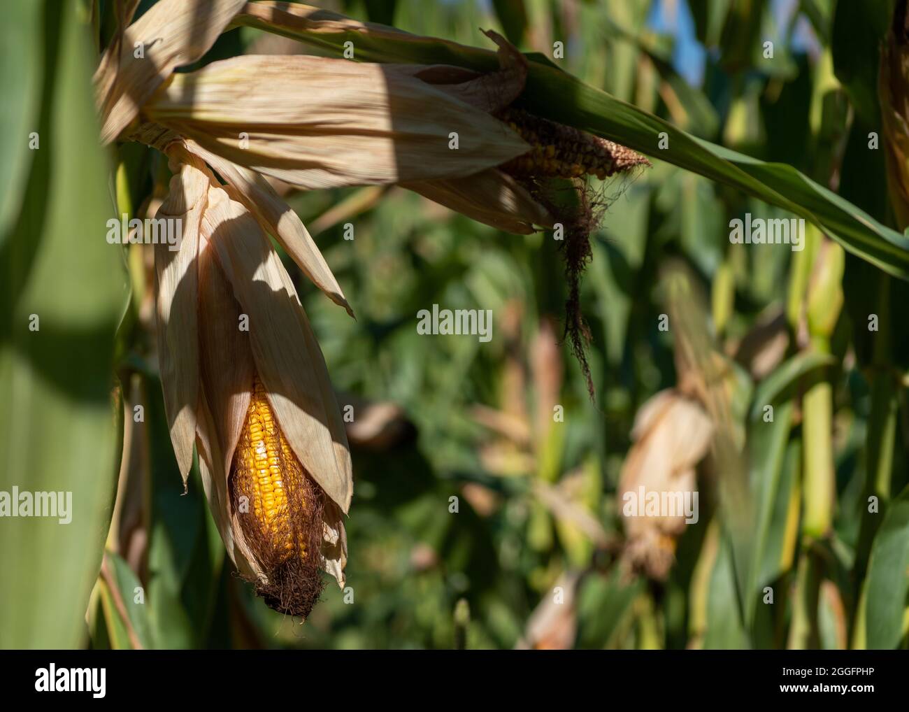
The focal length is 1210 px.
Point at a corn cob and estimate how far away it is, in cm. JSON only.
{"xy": [268, 483], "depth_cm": 61.1}
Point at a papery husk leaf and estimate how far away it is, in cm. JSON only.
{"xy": [330, 121], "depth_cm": 60.0}
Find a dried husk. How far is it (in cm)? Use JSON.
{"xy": [238, 357], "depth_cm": 61.0}
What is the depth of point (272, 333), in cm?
60.7
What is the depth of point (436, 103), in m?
0.597
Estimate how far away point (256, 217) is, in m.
0.618
